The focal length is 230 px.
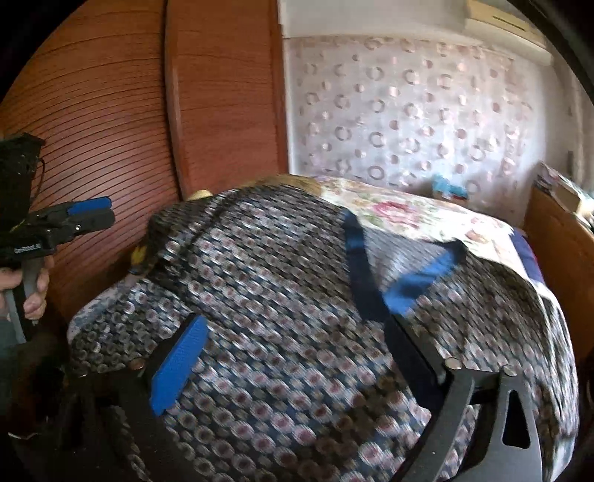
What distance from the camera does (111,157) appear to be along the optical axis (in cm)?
54.0

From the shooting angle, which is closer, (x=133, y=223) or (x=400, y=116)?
(x=133, y=223)

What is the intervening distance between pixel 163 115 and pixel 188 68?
0.224 meters

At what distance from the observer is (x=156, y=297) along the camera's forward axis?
0.255m

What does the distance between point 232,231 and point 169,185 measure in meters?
0.637

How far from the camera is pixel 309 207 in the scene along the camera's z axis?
16.60 inches

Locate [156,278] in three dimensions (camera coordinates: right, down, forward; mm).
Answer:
(-195, 34, 286)

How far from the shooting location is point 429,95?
1.259 m

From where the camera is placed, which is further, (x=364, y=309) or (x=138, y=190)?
(x=138, y=190)

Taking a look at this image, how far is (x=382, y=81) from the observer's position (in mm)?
1392

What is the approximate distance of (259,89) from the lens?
0.966 metres

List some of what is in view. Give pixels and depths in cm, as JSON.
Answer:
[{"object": "wooden wardrobe", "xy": [223, 92], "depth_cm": 81.1}, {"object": "bed", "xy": [426, 214], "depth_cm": 102.4}, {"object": "dark garment", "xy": [297, 296], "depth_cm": 25.8}]

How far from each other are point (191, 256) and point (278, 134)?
3.742 ft

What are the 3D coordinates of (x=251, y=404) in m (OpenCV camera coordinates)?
(-0.033, 0.114, 0.148)

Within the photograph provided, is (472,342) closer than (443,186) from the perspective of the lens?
Yes

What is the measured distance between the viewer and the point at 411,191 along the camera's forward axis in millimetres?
1757

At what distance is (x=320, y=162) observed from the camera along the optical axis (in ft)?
6.836

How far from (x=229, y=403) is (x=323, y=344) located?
0.098 metres
